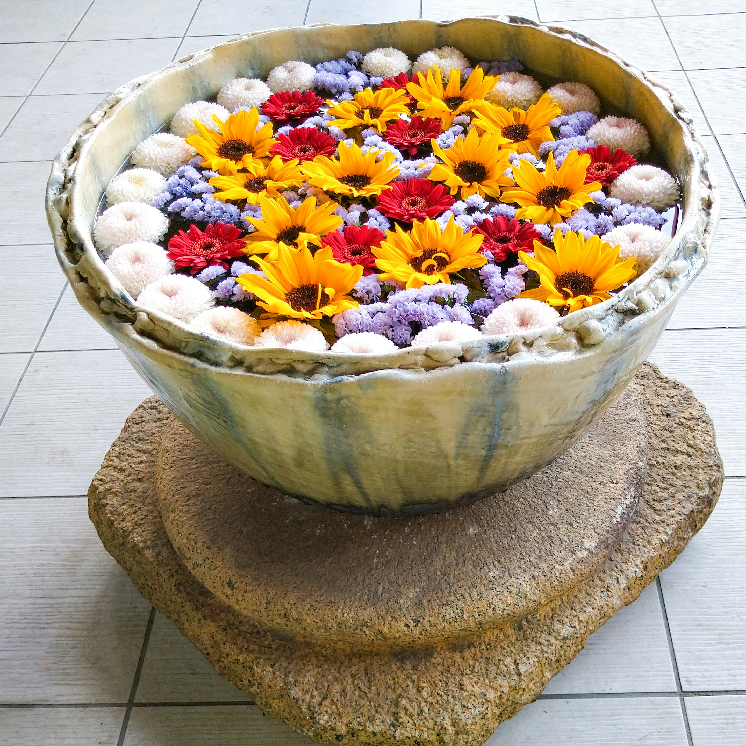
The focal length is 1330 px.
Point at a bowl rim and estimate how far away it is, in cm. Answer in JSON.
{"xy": [438, 353], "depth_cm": 96.5}
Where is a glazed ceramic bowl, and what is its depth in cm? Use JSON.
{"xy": [405, 390], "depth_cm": 97.1}
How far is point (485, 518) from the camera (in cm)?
124.9
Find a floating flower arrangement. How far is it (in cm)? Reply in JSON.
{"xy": [384, 206], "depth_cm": 115.4}
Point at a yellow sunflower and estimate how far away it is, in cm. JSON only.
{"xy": [303, 282], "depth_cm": 107.7}
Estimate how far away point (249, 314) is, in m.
1.086
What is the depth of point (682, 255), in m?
1.051
